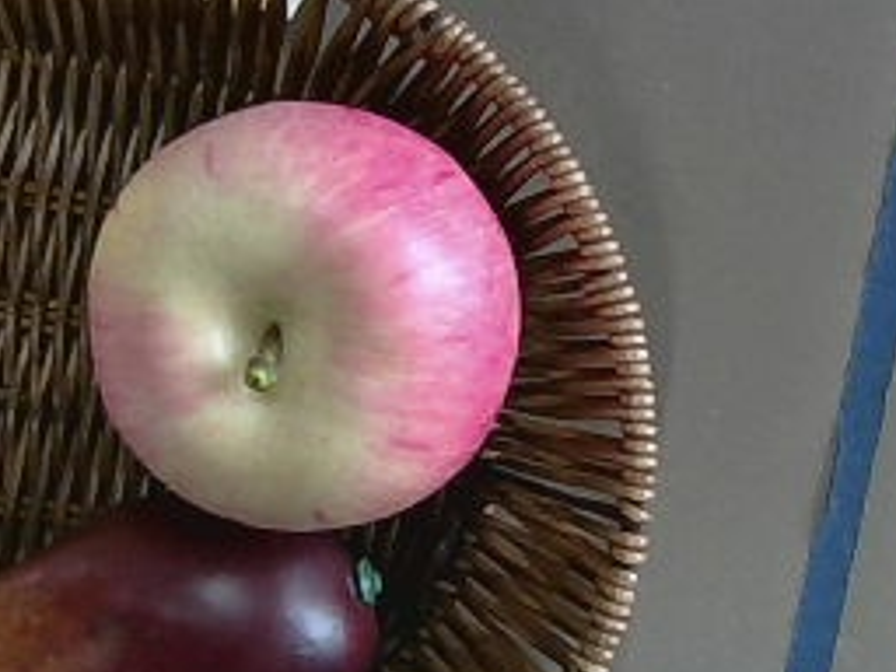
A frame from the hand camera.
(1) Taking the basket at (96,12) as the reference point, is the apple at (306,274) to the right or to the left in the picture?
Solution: right
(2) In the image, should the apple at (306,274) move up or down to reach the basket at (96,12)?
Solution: up
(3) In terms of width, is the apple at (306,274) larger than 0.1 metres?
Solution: no
